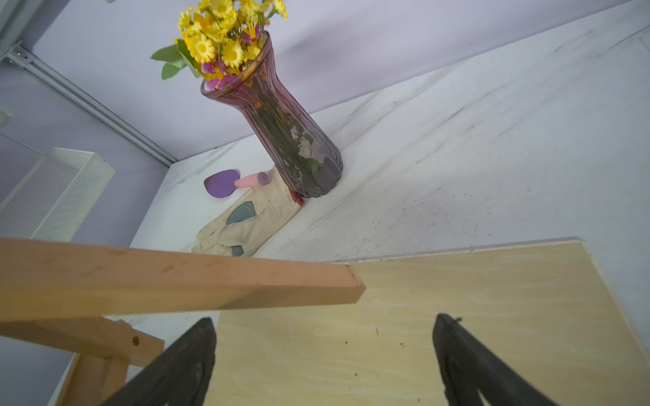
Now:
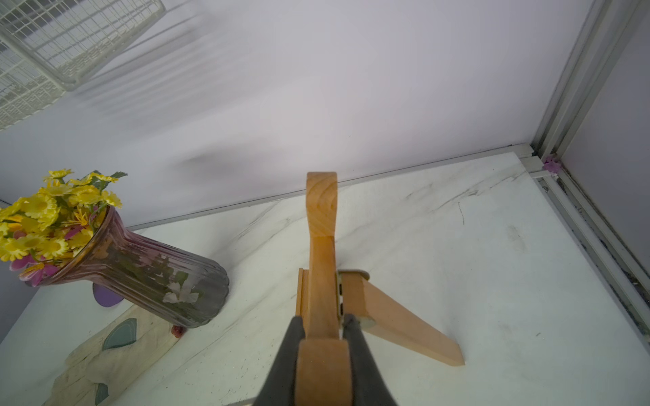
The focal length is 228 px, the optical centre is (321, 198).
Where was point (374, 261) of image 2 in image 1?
[520, 115]
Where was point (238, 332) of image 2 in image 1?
[361, 197]
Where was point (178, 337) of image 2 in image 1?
[300, 205]
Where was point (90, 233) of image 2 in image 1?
[256, 51]
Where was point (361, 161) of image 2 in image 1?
[488, 25]
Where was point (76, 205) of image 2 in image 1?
[247, 17]
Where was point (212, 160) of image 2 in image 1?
[317, 43]
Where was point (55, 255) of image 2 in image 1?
[232, 65]
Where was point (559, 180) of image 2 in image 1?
out of view
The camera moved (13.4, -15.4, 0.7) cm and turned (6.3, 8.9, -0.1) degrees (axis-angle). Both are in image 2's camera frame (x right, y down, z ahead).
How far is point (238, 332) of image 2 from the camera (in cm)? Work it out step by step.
Match in image 1: (361, 197)
Lens distortion: small, but non-square pixels can throw off triangulation
Estimated depth: about 35.0 cm
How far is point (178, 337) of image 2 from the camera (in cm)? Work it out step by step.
Match in image 1: (300, 205)
Lens distortion: small, but non-square pixels can throw off triangulation
Estimated depth: about 36.7 cm
